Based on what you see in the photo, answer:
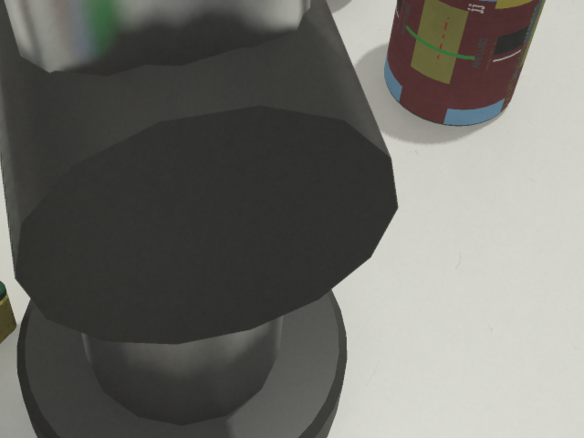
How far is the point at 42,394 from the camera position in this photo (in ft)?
1.366

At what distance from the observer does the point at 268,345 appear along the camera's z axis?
1.319ft

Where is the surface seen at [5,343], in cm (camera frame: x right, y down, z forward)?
(-13.2, 5.8, 46.8)

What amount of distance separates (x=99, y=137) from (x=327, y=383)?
214 millimetres

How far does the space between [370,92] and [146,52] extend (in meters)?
0.343

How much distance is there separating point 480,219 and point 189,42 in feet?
1.025

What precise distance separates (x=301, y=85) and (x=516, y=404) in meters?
0.262

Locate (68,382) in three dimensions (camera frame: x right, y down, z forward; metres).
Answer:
(-0.092, 0.068, 0.420)

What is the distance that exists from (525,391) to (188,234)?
24.8 centimetres

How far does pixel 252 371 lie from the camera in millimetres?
404

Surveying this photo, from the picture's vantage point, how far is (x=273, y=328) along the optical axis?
0.398 metres

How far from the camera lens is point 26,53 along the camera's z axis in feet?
0.887

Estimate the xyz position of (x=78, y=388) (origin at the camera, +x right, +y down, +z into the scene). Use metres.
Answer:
(-0.088, 0.070, 0.419)

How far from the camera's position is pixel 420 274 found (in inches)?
19.93

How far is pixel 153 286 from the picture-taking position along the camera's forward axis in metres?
0.293

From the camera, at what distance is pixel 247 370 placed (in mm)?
399

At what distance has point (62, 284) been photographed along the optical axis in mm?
280
